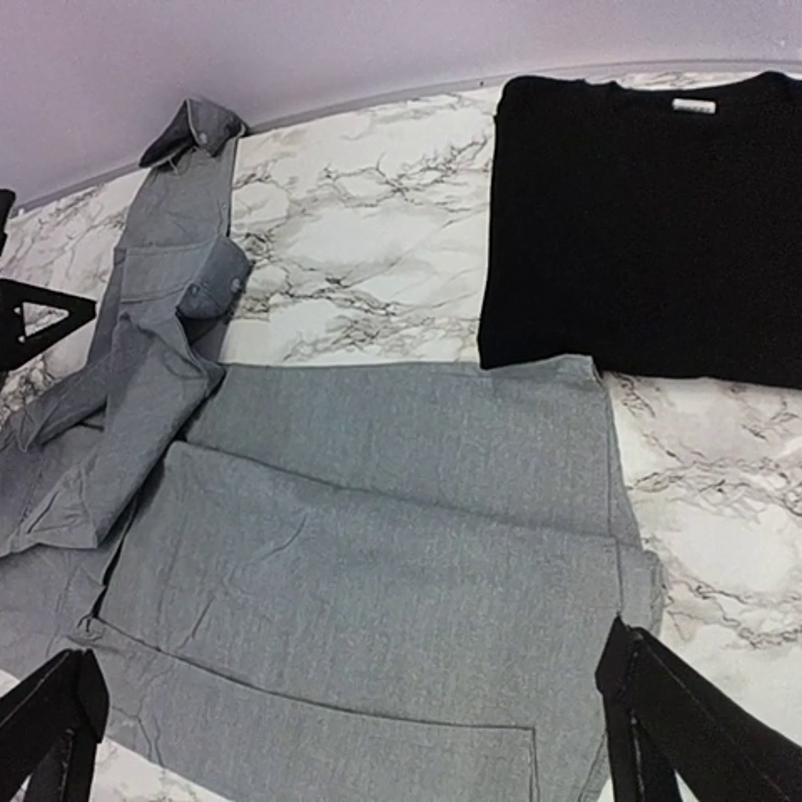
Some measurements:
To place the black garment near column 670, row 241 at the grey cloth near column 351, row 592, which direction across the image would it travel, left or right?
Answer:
Left
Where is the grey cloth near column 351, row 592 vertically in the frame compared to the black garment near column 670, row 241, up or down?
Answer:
Down
